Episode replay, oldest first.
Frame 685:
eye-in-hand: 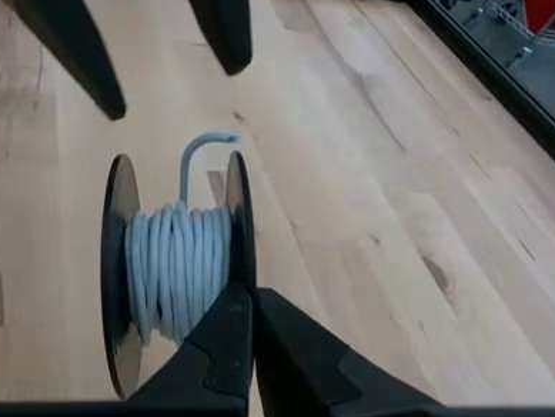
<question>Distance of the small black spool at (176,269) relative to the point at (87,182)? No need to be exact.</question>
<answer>17 centimeters.</answer>
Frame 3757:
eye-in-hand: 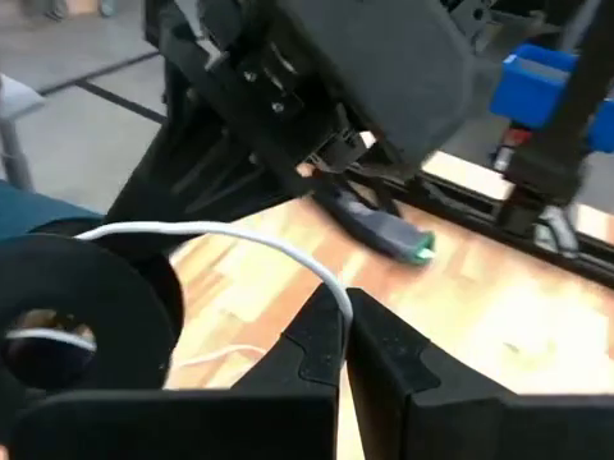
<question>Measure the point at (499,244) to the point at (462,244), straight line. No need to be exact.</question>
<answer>6 centimeters.</answer>
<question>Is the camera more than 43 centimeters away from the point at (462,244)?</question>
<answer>Yes.</answer>
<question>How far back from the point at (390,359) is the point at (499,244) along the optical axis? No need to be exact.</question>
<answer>52 centimeters.</answer>
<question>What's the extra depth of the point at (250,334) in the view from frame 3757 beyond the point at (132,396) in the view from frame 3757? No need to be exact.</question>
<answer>40 centimeters.</answer>
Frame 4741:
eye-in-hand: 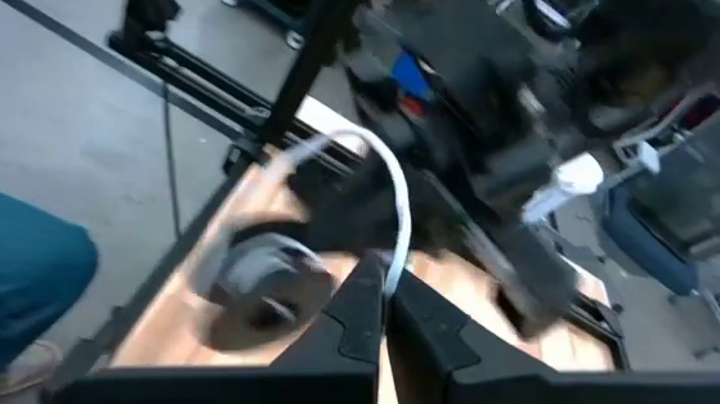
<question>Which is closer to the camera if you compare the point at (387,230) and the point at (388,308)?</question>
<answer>The point at (388,308).</answer>
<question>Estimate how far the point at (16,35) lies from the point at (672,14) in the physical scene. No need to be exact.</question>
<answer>199 centimeters.</answer>
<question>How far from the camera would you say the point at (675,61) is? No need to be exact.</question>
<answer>17 centimeters.</answer>
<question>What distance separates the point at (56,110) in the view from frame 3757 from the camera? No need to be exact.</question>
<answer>212 centimeters.</answer>
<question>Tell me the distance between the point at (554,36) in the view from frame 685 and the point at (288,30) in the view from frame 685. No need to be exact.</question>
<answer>292 centimeters.</answer>
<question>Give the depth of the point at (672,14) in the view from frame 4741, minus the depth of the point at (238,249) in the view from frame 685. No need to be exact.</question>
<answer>4 centimeters.</answer>
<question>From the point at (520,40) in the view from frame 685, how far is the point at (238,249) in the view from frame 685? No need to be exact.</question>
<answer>329 centimeters.</answer>
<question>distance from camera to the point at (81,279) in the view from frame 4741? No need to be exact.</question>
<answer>55 centimeters.</answer>
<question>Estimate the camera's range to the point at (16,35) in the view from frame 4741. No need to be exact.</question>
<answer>148 centimeters.</answer>
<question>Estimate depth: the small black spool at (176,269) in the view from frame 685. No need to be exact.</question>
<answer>11 centimeters.</answer>
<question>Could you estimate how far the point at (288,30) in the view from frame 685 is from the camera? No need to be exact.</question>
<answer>47 centimeters.</answer>
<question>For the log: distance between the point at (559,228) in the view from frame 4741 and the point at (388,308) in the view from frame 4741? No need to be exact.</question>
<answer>286 centimeters.</answer>
